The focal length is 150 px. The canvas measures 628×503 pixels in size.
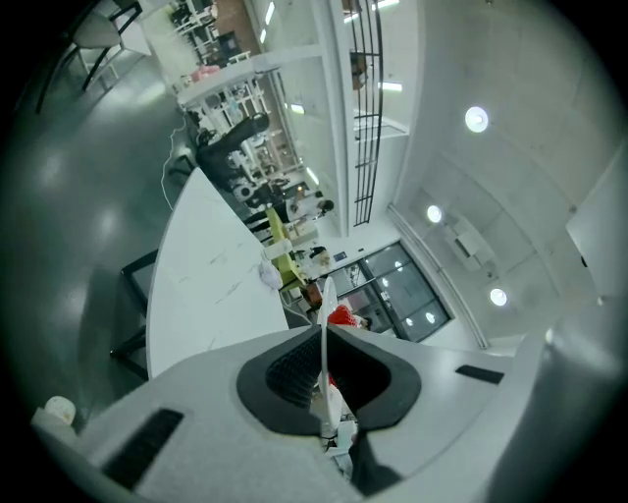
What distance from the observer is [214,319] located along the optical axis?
31.8cm

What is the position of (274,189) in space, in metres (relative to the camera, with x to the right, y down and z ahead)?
(-1.119, -1.559, 3.489)

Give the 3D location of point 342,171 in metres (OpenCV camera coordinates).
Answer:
(0.617, -2.037, 3.502)

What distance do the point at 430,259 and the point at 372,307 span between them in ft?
8.798

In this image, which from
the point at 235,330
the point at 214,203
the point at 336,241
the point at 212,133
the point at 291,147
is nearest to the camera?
the point at 235,330

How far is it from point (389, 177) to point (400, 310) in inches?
181.14

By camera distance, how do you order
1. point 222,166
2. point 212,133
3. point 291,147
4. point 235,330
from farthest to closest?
point 291,147, point 212,133, point 222,166, point 235,330

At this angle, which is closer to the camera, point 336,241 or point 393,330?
point 393,330

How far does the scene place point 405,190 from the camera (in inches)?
196.39

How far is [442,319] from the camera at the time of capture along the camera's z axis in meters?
4.030

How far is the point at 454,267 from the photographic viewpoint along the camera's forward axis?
3.847 metres

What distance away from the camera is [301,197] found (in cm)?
254.0

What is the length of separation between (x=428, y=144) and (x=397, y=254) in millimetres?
4018

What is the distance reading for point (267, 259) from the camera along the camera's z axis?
88.9 centimetres

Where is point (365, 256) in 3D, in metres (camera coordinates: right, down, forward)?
(1.780, 0.224, 5.506)

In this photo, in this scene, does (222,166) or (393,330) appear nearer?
(222,166)

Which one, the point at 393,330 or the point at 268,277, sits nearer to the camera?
the point at 268,277

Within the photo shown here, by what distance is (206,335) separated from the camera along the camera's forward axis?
269 millimetres

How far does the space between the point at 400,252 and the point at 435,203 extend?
227.9 cm

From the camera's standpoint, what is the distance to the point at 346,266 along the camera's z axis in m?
5.452

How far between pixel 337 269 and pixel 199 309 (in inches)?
206.38

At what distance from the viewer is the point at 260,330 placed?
1.689 feet

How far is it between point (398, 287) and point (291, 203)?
15.106ft
